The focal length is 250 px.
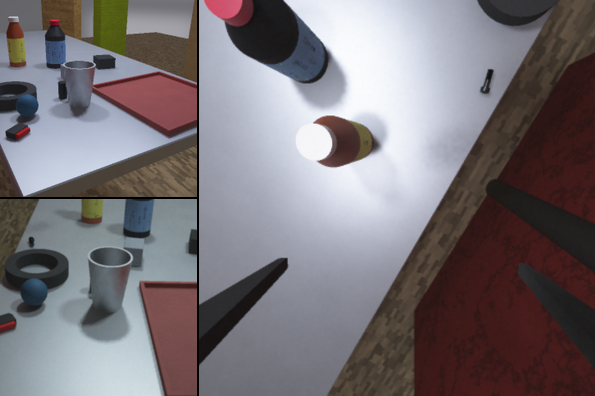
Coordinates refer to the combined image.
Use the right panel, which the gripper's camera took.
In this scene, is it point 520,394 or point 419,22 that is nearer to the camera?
point 419,22

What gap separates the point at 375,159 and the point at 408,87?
10.8 cm

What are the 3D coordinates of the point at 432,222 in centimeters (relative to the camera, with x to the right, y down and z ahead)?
(16.8, 11.3, 113.0)

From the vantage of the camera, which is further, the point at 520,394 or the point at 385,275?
the point at 520,394

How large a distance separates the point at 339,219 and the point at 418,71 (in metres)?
0.24

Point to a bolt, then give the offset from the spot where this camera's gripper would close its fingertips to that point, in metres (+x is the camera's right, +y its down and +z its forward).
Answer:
[487, 82], offset (0.115, -0.177, 0.215)

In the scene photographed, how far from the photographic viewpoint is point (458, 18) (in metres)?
0.31

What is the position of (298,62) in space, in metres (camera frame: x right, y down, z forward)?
(-0.105, -0.146, 0.272)

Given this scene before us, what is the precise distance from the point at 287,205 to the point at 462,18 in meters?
0.35

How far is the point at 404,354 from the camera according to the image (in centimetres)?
130.6

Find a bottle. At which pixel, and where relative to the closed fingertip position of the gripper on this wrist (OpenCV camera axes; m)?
(344, 142), offset (-0.052, -0.079, 0.134)

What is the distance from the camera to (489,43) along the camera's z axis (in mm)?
312

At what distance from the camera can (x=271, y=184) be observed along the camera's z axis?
375 mm

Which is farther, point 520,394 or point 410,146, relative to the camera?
point 520,394

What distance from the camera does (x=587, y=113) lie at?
2.210ft

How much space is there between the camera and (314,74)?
31.8cm

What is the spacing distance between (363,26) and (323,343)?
49.5 cm

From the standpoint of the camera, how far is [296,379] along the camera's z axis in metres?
0.46

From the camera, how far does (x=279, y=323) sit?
1.413ft
